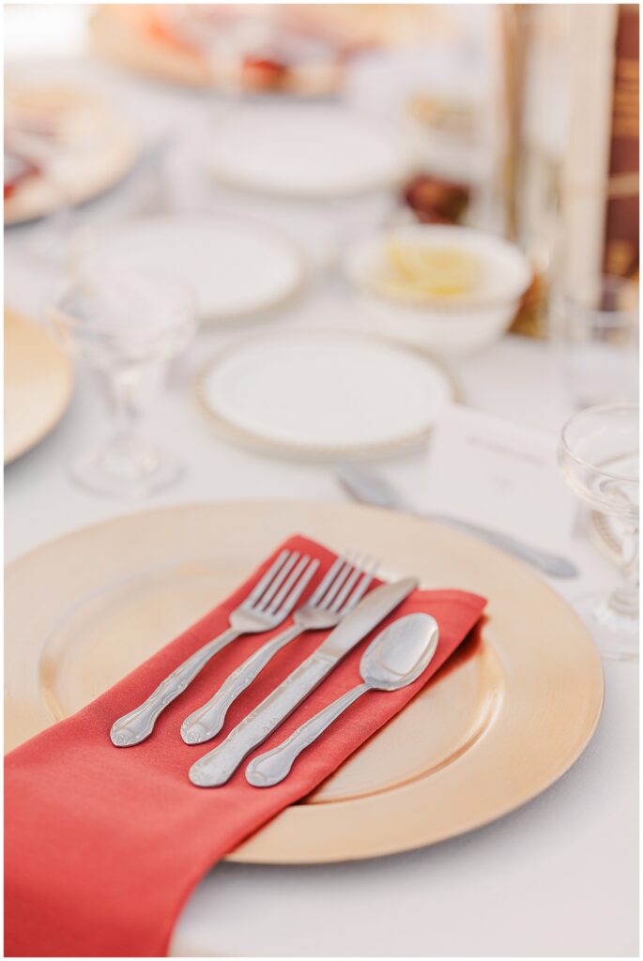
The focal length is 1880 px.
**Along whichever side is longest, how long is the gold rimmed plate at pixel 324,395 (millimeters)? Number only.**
165

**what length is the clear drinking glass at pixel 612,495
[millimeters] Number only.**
135

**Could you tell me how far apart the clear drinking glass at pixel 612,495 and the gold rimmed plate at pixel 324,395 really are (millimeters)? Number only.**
310

